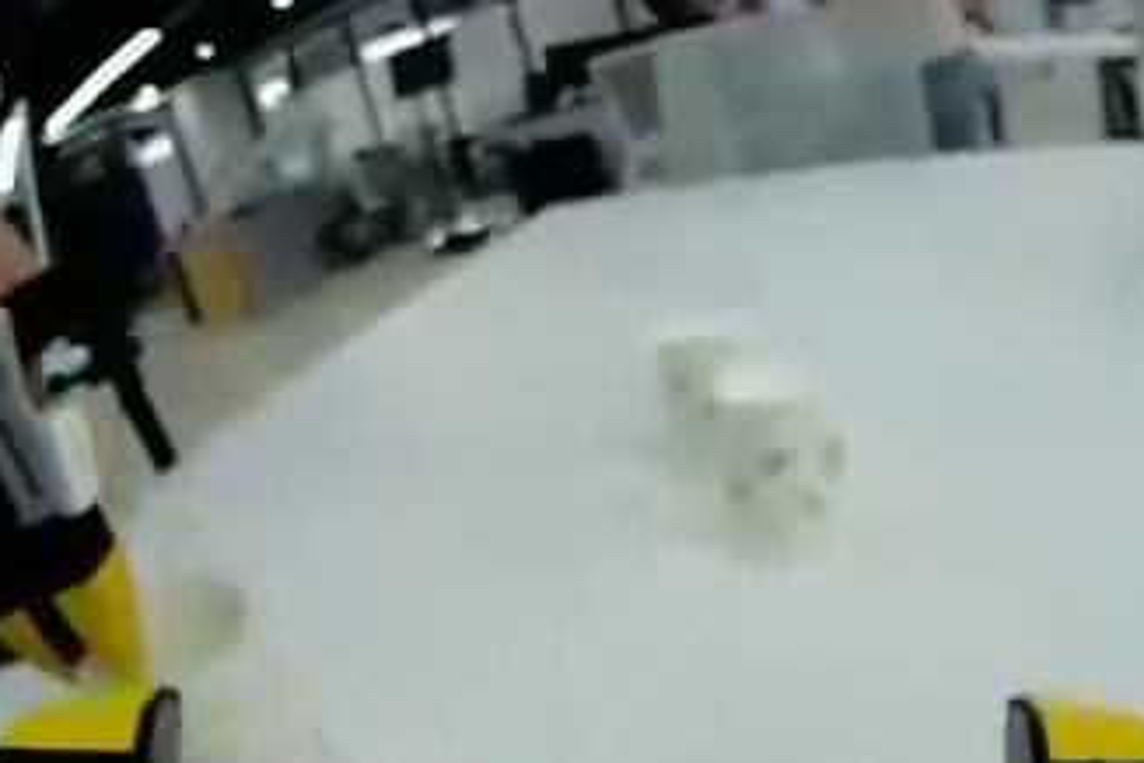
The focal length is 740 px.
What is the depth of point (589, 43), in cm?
471.7
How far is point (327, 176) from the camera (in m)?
5.218
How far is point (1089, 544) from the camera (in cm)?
27.2
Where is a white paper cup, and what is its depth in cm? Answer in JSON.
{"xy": [774, 442], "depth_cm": 31.2}
